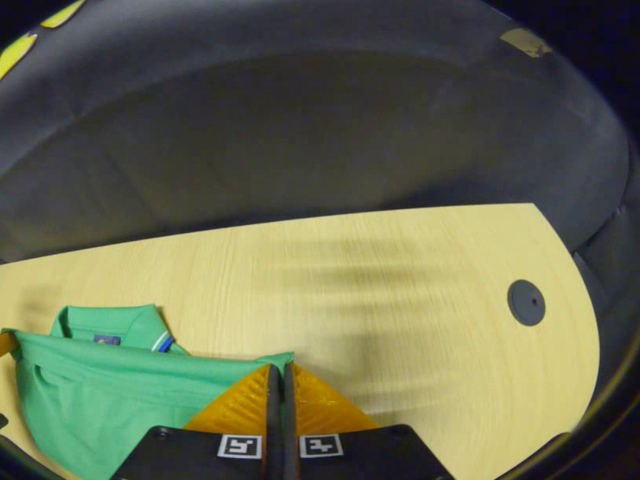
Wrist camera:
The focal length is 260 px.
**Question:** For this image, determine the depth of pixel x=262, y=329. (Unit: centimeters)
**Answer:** 19.0 centimeters.

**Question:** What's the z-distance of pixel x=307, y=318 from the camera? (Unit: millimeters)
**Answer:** 197 millimeters.

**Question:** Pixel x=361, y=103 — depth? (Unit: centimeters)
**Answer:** 18.1 centimeters.

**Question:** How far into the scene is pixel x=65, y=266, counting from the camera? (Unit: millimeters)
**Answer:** 230 millimeters.

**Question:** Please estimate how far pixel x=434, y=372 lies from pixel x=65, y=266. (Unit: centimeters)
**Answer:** 48.2 centimeters.

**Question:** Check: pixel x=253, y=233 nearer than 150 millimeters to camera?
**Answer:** No.

